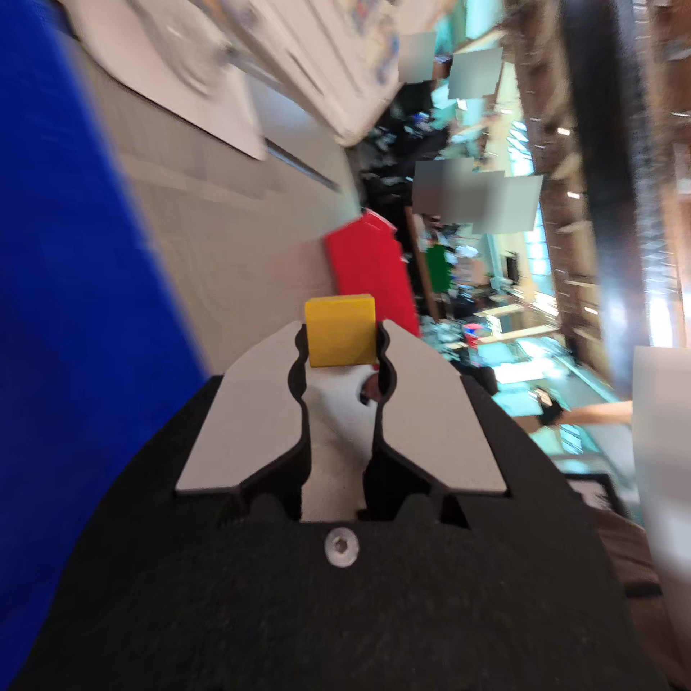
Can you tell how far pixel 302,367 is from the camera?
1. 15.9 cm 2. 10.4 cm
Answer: 2. 10.4 cm
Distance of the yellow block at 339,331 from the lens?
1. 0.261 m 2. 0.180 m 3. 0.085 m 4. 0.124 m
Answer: 4. 0.124 m
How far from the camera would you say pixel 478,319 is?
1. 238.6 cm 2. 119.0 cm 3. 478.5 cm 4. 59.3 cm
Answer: 3. 478.5 cm
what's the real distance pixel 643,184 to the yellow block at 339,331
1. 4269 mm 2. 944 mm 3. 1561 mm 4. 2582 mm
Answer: 1. 4269 mm
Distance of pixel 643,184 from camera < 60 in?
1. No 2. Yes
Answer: 1. No
